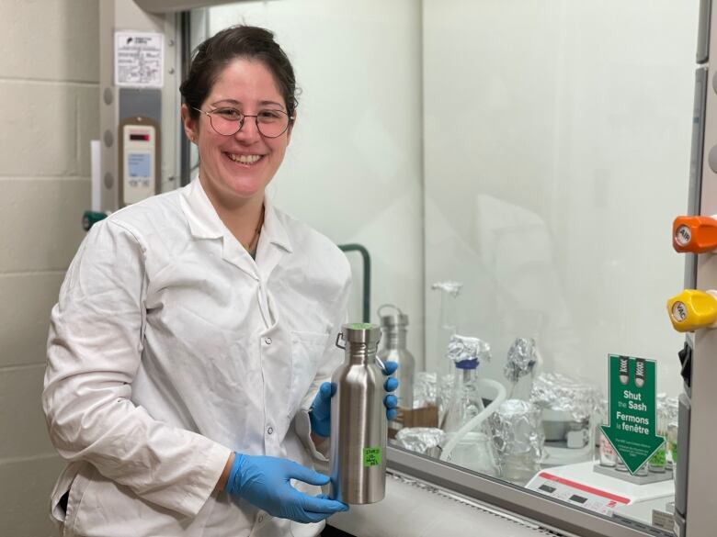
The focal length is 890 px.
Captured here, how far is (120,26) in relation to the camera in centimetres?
197

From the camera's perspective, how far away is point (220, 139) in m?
1.35

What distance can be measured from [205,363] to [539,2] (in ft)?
3.65

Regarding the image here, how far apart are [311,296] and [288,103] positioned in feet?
1.04

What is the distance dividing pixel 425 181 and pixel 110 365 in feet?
3.80

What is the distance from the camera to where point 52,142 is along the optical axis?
227cm

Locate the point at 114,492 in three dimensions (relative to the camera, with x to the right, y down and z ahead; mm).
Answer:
(-357, 328, 1293)

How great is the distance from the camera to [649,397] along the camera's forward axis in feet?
4.37

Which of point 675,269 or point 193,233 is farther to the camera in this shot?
point 675,269

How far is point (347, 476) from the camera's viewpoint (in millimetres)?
1271

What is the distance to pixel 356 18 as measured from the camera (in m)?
2.15

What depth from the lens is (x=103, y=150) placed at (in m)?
2.09

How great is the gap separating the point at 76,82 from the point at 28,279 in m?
0.53

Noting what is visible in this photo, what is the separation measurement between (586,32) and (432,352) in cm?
81

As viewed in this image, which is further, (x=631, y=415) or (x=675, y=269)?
(x=675, y=269)

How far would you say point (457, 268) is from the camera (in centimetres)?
214

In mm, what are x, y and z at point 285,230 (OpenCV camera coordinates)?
(-122, -63, 1479)

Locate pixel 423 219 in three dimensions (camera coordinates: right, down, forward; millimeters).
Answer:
(163, -122, 2225)

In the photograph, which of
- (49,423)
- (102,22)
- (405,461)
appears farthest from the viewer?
(102,22)

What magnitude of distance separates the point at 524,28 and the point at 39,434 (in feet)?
5.19

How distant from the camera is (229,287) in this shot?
1.34 metres

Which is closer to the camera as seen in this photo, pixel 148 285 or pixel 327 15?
pixel 148 285

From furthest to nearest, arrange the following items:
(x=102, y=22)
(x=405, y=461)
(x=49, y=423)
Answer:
(x=102, y=22)
(x=405, y=461)
(x=49, y=423)
